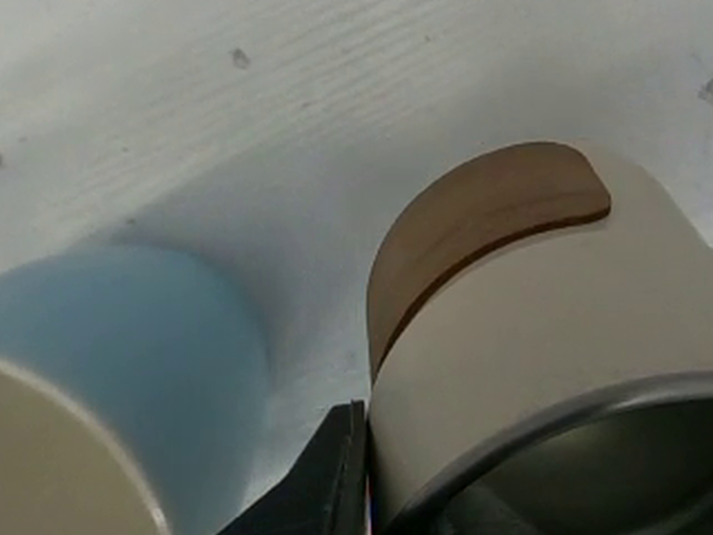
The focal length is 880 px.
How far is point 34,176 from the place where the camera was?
24.1 centimetres

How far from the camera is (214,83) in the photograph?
0.741 feet

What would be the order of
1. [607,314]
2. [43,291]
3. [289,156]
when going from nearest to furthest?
[607,314], [43,291], [289,156]

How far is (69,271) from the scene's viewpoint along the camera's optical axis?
195 millimetres

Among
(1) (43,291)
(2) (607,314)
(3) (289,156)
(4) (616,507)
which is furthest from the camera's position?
(3) (289,156)

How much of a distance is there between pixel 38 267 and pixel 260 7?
0.082 m

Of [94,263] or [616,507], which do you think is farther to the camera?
[94,263]

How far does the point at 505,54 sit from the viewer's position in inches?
8.36

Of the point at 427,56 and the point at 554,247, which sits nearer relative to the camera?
the point at 554,247

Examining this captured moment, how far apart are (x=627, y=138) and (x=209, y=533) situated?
0.440ft

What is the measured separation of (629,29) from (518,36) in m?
0.026

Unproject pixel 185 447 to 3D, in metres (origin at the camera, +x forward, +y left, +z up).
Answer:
(0.162, 0.031, -0.033)

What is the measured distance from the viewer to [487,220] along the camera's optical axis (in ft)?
0.424

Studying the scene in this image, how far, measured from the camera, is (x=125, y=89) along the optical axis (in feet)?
0.755

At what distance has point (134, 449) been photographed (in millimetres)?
144

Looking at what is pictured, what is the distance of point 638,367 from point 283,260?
0.505 feet

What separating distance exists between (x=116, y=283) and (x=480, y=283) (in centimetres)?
10.3

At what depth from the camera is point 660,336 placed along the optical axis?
9.5cm

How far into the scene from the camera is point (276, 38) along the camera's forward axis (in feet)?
0.722

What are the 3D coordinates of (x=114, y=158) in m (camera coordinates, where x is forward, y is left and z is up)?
(0.236, 0.064, 0.029)

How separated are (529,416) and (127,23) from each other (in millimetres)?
172

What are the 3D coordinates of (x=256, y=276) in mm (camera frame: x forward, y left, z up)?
(239, 27, -2)

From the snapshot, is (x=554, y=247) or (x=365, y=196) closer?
(x=554, y=247)
